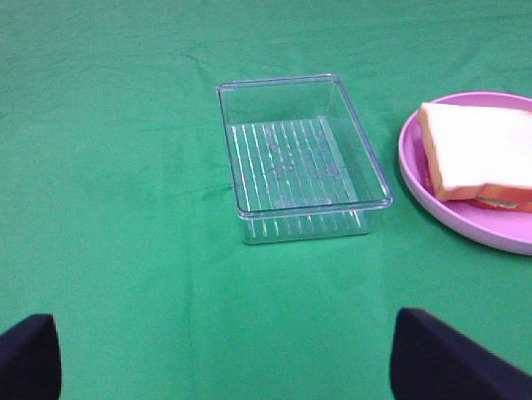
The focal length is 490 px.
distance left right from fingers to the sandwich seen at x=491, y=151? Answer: 25.1 cm right.
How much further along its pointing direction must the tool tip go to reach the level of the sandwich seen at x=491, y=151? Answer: 34.4 cm.
